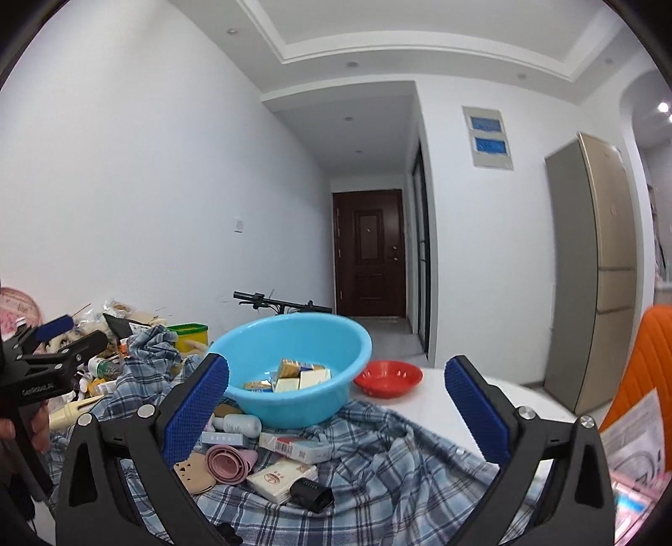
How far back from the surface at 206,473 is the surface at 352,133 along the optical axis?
About 2.35 m further away.
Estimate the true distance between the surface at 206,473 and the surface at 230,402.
That's roughly 0.23 m.
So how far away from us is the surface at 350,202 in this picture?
Around 4.33 m.
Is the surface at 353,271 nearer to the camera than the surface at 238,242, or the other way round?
The surface at 238,242, I think.
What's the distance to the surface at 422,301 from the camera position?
The depth is 3.06 m.
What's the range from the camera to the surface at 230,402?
Roughly 0.46 m from the viewpoint.
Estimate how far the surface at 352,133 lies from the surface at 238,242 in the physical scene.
Roughly 1.92 m.
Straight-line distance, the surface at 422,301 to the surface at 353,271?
They're about 1.62 m apart.
